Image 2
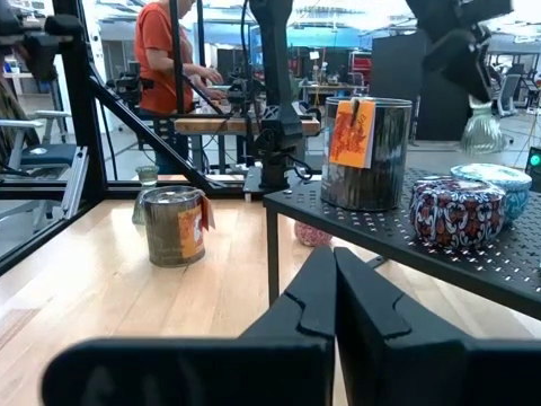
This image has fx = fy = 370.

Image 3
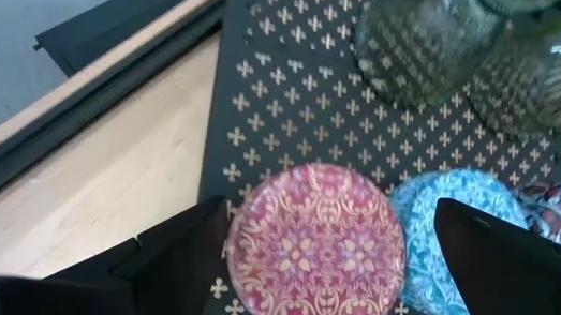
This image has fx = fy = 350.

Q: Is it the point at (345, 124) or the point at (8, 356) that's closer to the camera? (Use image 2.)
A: It looks like the point at (345, 124) is nearer.
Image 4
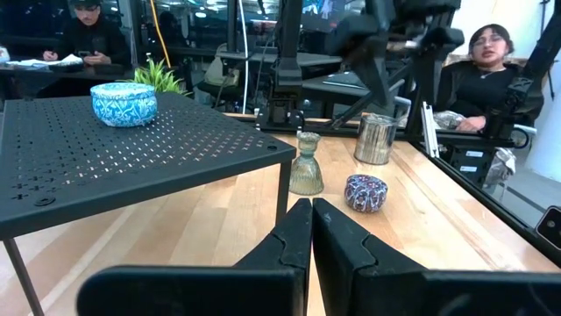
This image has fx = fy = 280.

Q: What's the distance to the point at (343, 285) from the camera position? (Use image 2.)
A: Maybe 8.3 cm.
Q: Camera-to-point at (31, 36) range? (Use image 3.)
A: Estimated at 103.8 cm.
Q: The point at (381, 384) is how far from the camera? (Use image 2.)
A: The camera is 6.1 cm from the point at (381, 384).
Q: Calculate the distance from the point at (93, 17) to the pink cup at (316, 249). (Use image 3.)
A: Close to 66.7 cm.
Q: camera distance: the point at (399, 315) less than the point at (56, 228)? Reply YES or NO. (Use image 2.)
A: YES
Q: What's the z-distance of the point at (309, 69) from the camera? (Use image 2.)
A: The depth is 410.3 cm.
